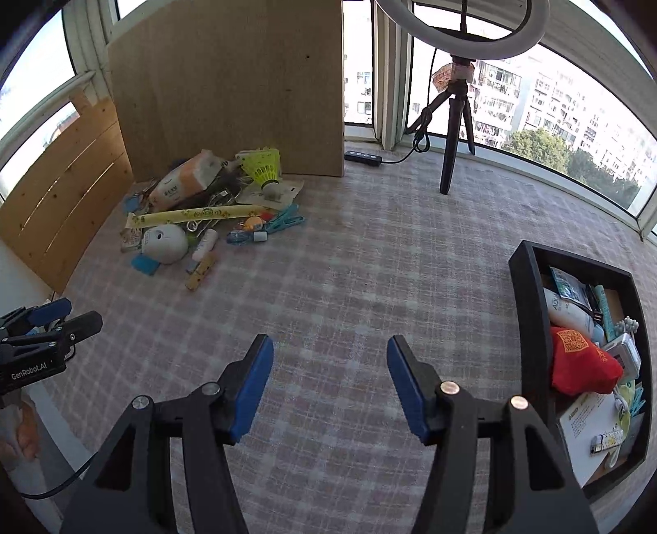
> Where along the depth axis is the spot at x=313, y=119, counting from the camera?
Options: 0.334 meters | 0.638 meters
0.334 meters
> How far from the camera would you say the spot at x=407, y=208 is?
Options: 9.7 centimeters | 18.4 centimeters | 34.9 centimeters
34.9 centimeters
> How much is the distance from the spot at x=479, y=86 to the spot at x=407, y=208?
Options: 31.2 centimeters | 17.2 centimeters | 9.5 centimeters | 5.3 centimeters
31.2 centimeters
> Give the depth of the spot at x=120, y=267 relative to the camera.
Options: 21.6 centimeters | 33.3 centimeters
33.3 centimeters
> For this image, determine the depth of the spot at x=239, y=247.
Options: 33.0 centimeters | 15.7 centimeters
33.0 centimeters
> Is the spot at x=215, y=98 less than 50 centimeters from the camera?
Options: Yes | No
Yes
